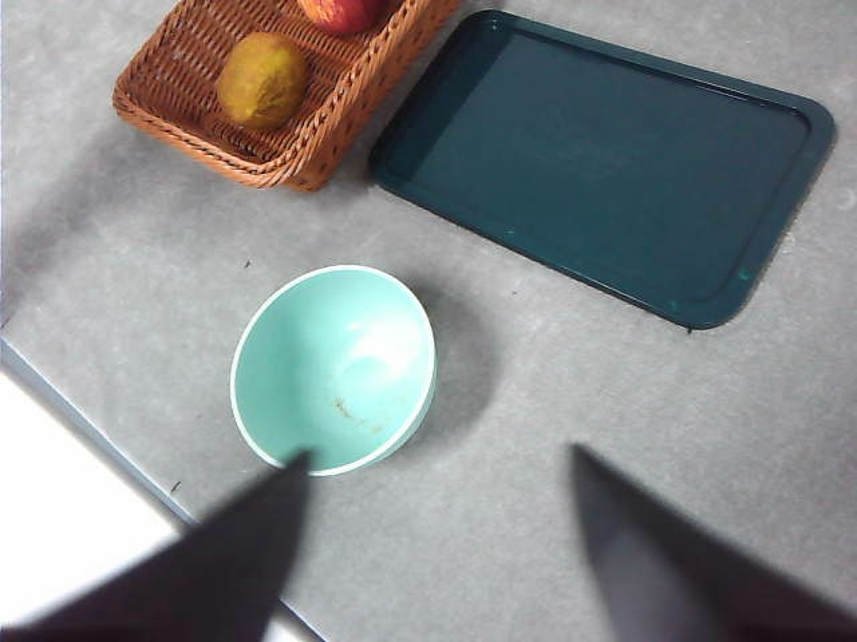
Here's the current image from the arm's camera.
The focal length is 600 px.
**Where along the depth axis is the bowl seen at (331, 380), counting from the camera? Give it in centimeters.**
The camera is 38.7 centimeters from the bowl seen at (331, 380).

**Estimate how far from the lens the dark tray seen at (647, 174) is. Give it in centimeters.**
The depth is 37.9 centimeters.

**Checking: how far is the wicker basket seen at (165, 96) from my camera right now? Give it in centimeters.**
The wicker basket seen at (165, 96) sits about 47.7 centimeters away.

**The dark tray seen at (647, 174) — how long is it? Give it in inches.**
I make the dark tray seen at (647, 174) about 10.5 inches.

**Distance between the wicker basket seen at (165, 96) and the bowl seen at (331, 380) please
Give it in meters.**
Looks like 0.274 meters.

